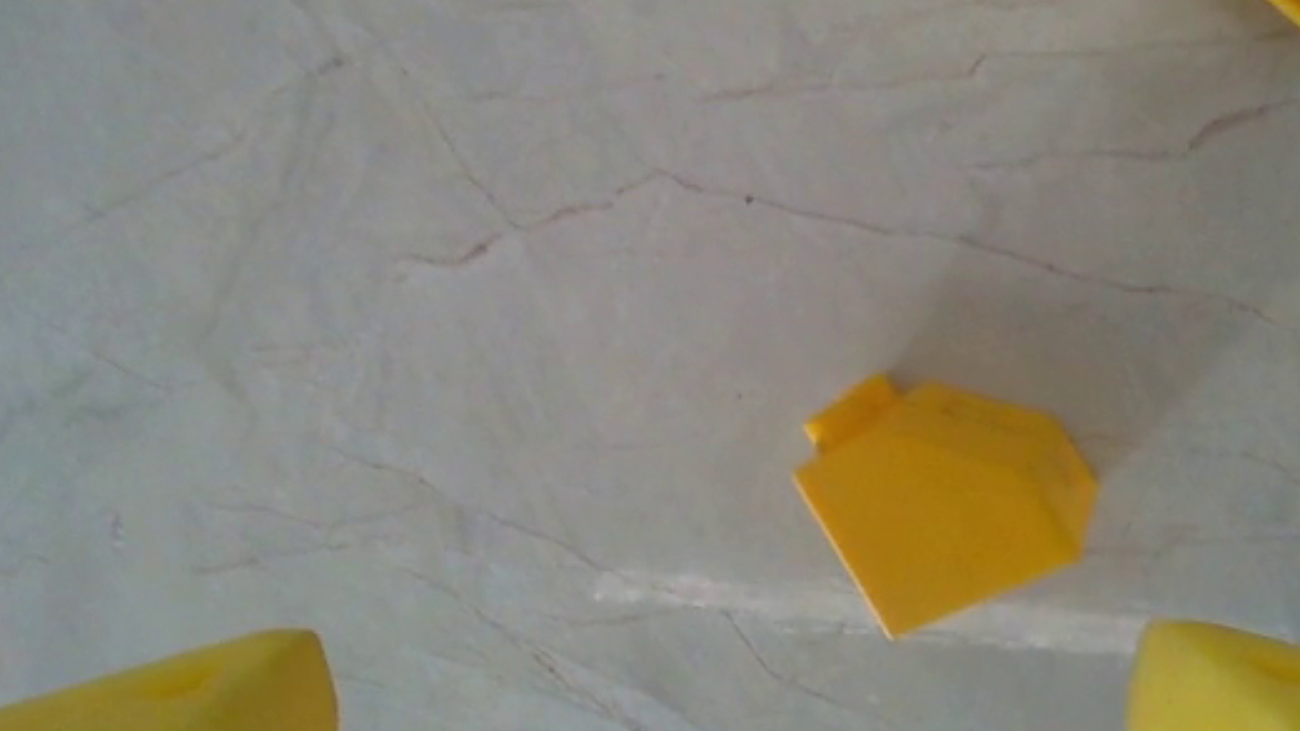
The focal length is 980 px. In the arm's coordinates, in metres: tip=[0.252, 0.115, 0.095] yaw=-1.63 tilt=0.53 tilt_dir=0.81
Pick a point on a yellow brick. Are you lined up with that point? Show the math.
Yellow brick: at (944, 505)
Spot straight below the gripper: (880, 504)
Offset right in the picture ≈ 0.009 m
Offset up in the picture ≈ 0.001 m
Picture right, in the arm's axes = (cos(yaw), sin(yaw)) = (cos(-1.63), sin(-1.63)) = (-0.059, -0.998)
Picture up, in the arm's axes = (-sin(yaw), cos(yaw)) = (0.998, -0.059)
Move = offset right × picture right + offset up × picture up = 0.009 × (-0.059, -0.998) + 0.001 × (0.998, -0.059) = (0.000, -0.009) m
New position = tip + move = (0.252, 0.115) + (0.000, -0.009) = (0.252, 0.106) m
Distance to move = √(0.000² + (-0.009)²) = 0.009 m
Lined up (within 0.02 m)? 0.009 < 0.02, so yes
